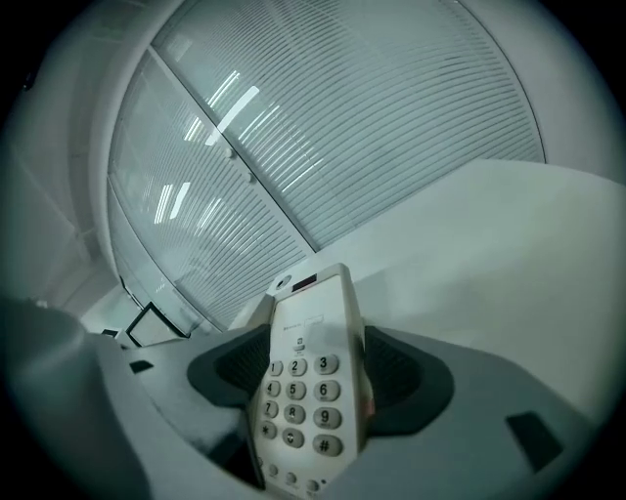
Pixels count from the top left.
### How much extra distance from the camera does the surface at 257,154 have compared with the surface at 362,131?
The depth gap between the surface at 362,131 and the farther surface at 257,154 is 3.0 inches.

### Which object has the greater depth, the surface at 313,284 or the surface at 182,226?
Of the two, the surface at 313,284 and the surface at 182,226, the farther is the surface at 182,226.

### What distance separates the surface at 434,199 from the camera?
Along the camera's viewing axis, the surface at 434,199 is 10.9 inches out.

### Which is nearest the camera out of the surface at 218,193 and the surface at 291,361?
Checking the surface at 218,193 against the surface at 291,361, the one with less depth is the surface at 291,361.

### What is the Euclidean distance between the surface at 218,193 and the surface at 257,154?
Going straight from the surface at 218,193 to the surface at 257,154 covers 8.6 inches.

